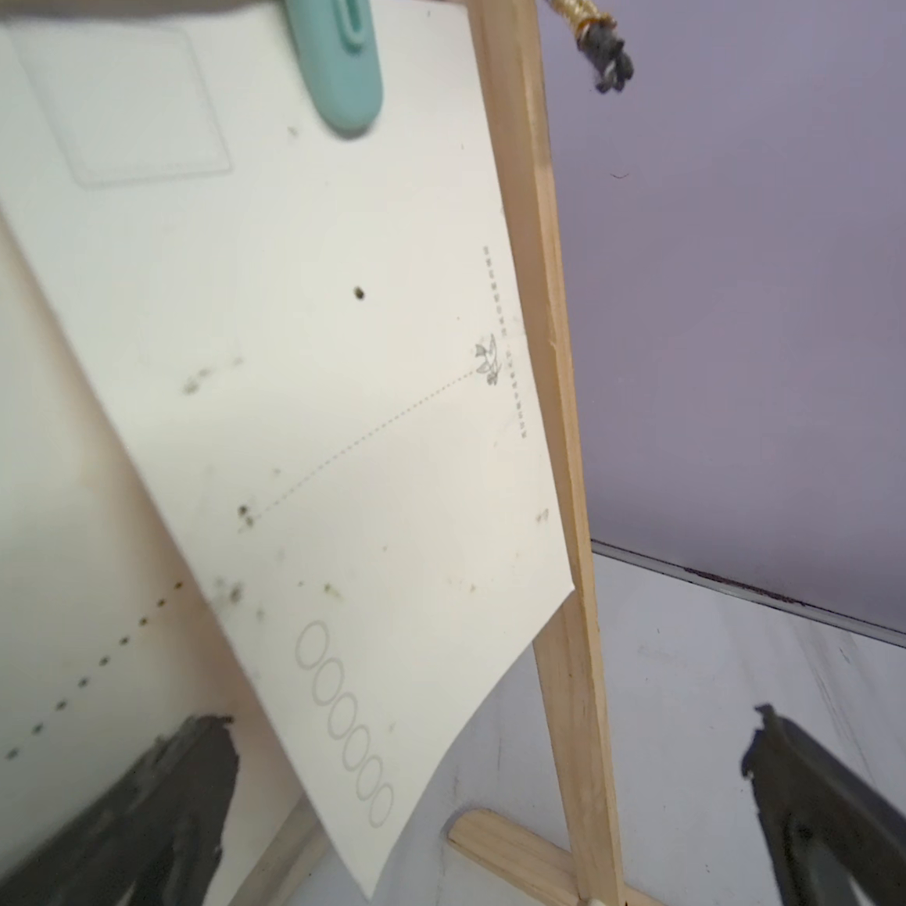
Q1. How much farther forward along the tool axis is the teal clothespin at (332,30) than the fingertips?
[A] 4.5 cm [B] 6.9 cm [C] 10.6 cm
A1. A

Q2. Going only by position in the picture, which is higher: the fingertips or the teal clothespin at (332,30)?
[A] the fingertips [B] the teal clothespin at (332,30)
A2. B

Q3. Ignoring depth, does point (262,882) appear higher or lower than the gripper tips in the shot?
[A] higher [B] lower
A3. B

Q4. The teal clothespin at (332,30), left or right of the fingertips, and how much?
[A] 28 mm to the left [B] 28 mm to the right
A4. A

